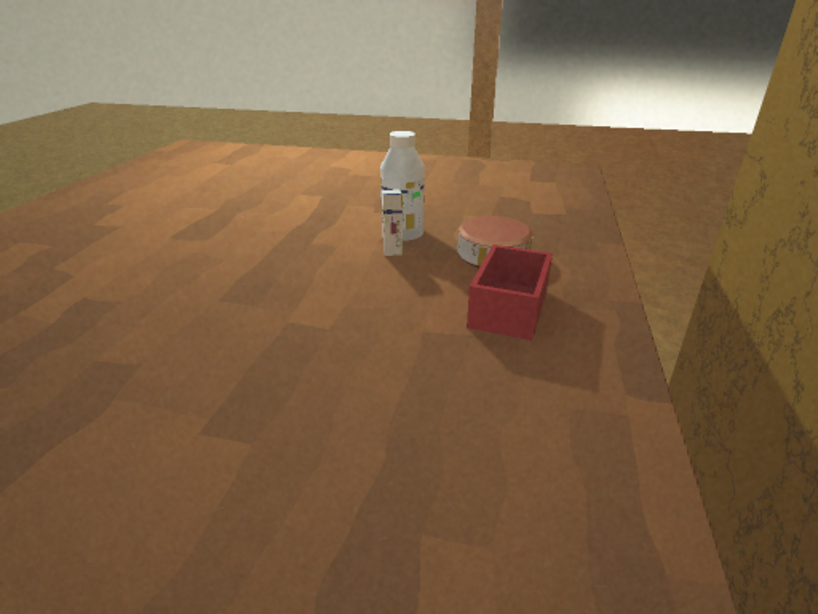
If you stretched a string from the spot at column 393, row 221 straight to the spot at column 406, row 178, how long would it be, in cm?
About 6.0 centimetres
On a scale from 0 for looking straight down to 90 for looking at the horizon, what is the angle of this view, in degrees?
About 59 degrees
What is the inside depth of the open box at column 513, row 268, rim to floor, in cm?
About 3.9 centimetres
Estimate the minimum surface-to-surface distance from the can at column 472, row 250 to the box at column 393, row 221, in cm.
About 6.6 centimetres
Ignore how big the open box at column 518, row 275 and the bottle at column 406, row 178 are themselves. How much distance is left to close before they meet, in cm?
About 14.0 centimetres
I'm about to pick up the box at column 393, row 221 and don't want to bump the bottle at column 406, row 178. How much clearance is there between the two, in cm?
About 2.8 centimetres
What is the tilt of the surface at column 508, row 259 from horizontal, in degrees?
About 90 degrees
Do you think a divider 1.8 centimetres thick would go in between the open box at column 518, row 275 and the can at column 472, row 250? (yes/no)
Yes
